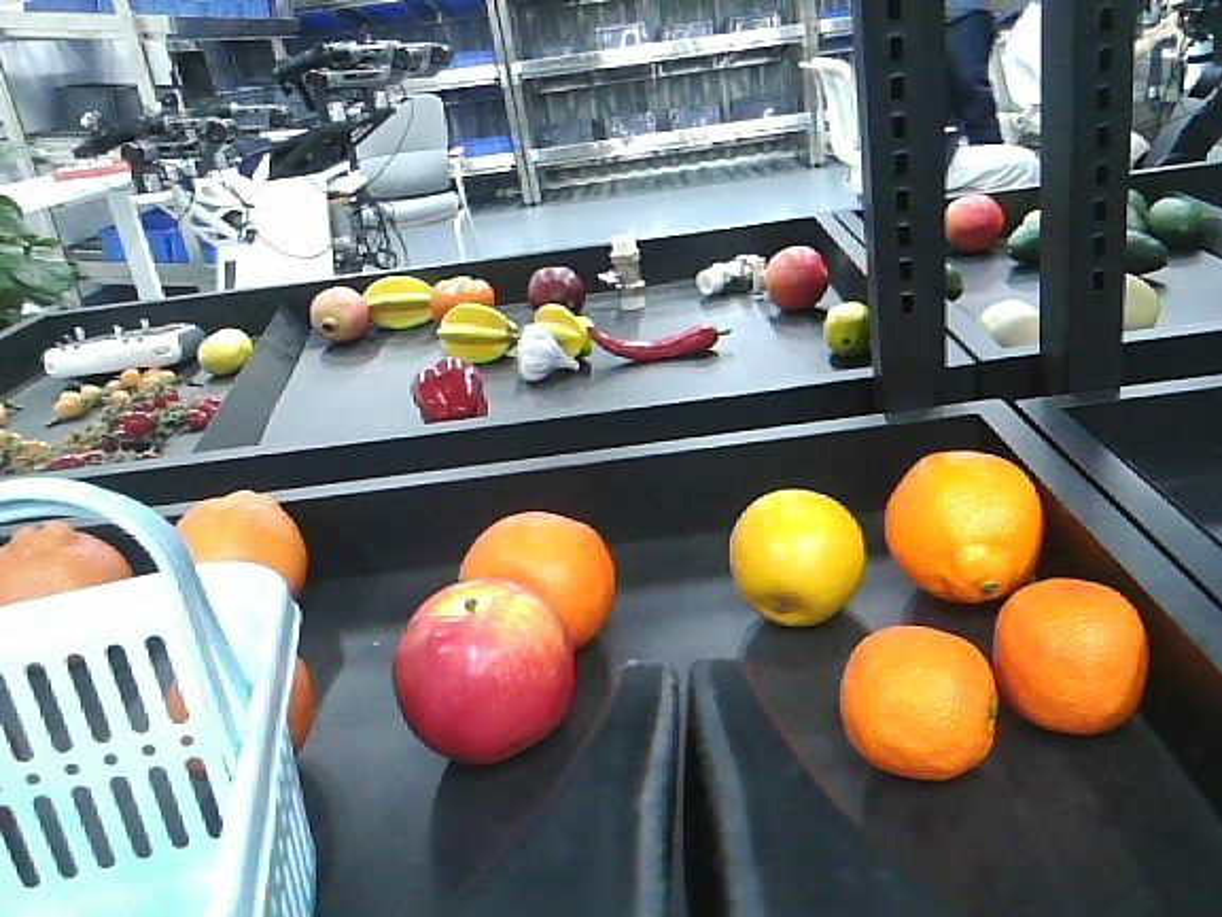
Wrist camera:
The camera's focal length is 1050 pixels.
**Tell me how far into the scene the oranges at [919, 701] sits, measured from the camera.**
That's 48.0 cm.

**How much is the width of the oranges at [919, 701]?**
7.2 cm, roughly.

